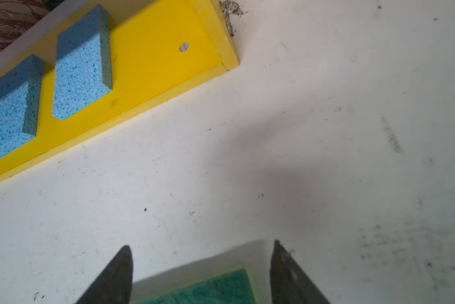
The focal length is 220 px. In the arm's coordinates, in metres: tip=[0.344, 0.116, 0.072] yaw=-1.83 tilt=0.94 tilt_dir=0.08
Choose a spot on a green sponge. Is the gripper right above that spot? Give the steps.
Green sponge: pixel (194, 299)
Spot straight below the gripper: (238, 246)
Gap right in the picture ≈ -0.030 m
Gap up in the picture ≈ -0.030 m
Picture right, in the arm's axes = (cos(yaw), sin(yaw)) = (cos(-1.83), sin(-1.83)) = (-0.256, -0.967)
Picture up, in the arm's axes = (-sin(yaw), cos(yaw)) = (0.967, -0.256)
Move = gap right × picture right + gap up × picture up = -0.030 × (-0.256, -0.967) + (-0.030) × (0.967, -0.256) = (-0.021, 0.037) m
Target = tip + move = (0.344, 0.116) + (-0.021, 0.037) = (0.323, 0.153) m
Distance to move = √((-0.021)² + 0.037²) = 0.043 m
Lined up (within 0.02 m)? 0.043 ≥ 0.02, so no
